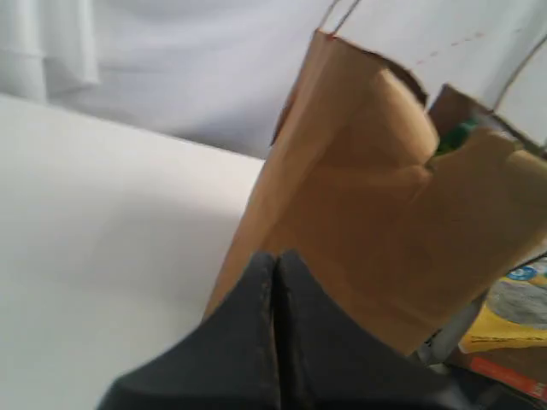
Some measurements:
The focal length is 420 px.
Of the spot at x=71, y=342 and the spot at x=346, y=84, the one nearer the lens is the spot at x=346, y=84.
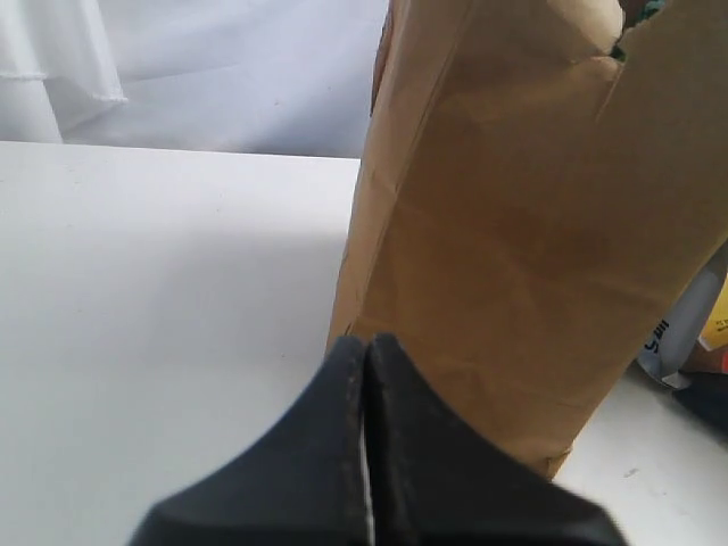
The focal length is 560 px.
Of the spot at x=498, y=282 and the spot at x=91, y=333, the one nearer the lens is the spot at x=498, y=282.
